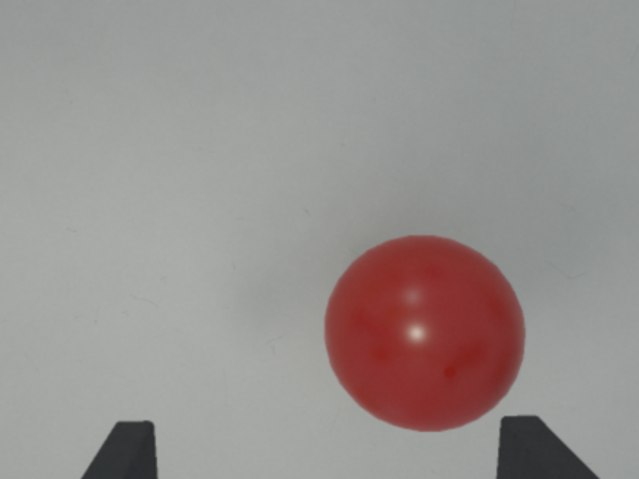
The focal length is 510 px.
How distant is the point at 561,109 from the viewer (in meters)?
0.203

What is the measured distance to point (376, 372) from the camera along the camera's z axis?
15.2cm

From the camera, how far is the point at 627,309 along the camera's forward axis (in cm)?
21.9

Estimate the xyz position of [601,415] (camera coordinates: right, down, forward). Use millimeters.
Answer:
(121, 76, 227)

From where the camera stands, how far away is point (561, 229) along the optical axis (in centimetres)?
21.1

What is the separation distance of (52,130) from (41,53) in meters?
0.028

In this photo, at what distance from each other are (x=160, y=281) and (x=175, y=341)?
0.087 feet

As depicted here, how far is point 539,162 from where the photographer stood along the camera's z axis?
20.6 centimetres

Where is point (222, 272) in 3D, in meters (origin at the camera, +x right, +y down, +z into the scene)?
(-0.040, 0.014, 0.205)

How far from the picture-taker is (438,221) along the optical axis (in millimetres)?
207

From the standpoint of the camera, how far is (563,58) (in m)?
0.200

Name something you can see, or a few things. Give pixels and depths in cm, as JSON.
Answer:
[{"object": "ball", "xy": [425, 332], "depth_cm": 14.7}]

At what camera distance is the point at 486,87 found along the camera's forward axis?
0.655 ft

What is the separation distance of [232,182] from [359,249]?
5.7cm
